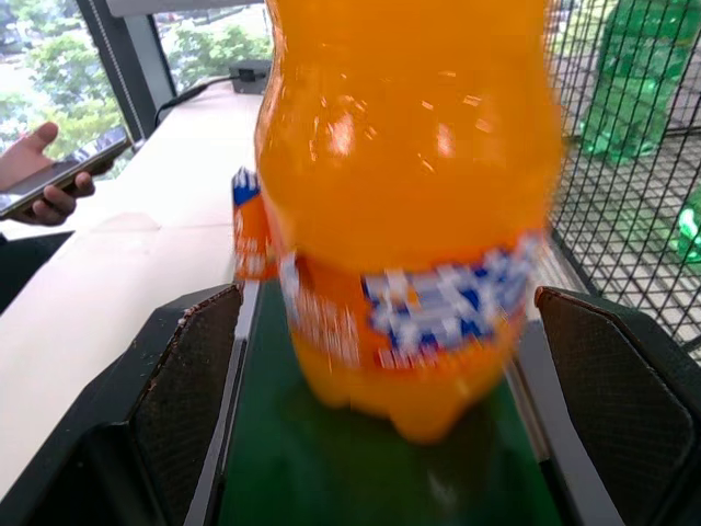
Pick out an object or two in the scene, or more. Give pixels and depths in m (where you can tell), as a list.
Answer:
- black wire-mesh cage (635, 175)
- blue-marked label (440, 306): 0.086 m

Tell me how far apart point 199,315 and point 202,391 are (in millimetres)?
13

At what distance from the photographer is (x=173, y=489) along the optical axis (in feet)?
0.210

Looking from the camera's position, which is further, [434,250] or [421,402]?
[421,402]

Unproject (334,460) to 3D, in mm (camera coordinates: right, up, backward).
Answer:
(-4, -48, -107)

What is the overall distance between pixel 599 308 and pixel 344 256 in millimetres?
47

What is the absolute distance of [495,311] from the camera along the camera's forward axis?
93 millimetres

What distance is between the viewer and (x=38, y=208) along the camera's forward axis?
1.535ft

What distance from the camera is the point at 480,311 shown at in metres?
0.091

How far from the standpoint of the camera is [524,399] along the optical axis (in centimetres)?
11.5

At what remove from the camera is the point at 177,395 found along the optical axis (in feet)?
0.219

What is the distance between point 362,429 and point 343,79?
0.084 metres

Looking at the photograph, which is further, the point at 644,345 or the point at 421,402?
the point at 421,402

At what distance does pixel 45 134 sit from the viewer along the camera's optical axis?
516 mm

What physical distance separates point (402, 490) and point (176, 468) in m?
0.057

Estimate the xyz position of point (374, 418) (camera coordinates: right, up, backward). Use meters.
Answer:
(0.006, -0.041, -0.115)

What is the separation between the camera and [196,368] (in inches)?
2.91

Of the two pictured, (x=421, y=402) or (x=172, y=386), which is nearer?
(x=172, y=386)
